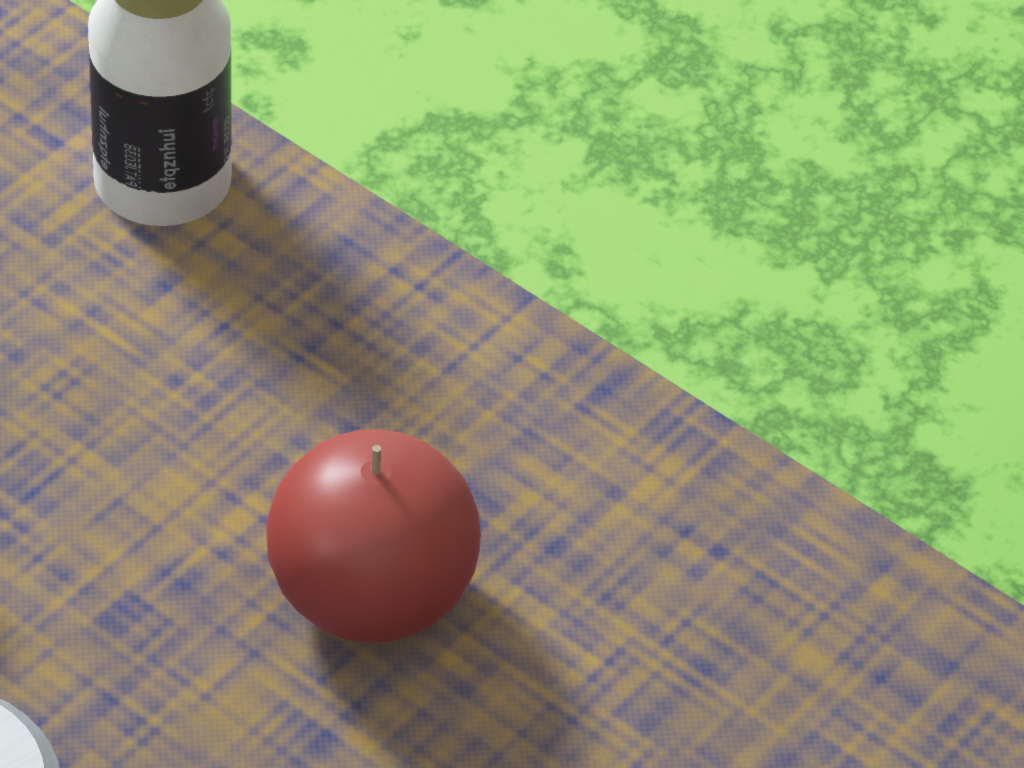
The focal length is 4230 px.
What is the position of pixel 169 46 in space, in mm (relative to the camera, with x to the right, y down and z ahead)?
(-103, -102, 1278)

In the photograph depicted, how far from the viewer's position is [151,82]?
1284 mm

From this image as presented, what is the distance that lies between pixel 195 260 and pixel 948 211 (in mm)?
1251

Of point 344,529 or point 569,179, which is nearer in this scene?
point 344,529

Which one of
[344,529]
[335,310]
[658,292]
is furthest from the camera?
[658,292]

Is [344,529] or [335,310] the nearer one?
[344,529]

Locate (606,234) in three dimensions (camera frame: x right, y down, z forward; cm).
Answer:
(5.6, -8.8, 249.3)

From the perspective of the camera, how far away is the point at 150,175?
4.310 feet

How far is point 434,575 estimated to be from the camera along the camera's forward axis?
119.2 centimetres

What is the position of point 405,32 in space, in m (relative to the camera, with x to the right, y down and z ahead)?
(-0.065, -0.216, 2.598)

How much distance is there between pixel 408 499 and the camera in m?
1.189

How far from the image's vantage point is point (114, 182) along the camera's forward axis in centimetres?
132.3

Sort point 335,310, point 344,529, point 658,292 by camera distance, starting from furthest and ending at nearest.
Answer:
point 658,292 > point 335,310 > point 344,529

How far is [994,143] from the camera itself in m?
2.559

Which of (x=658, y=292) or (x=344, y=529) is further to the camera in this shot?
(x=658, y=292)

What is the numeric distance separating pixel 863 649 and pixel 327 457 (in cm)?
16.8

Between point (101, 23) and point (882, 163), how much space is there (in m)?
1.305

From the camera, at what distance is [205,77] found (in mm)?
1290

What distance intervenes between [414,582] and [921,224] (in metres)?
1.357

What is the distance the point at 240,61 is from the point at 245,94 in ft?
0.094

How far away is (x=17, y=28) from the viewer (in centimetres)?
138.7

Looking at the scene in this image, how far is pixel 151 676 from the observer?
121.3 centimetres

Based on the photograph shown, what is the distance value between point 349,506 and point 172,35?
0.175m
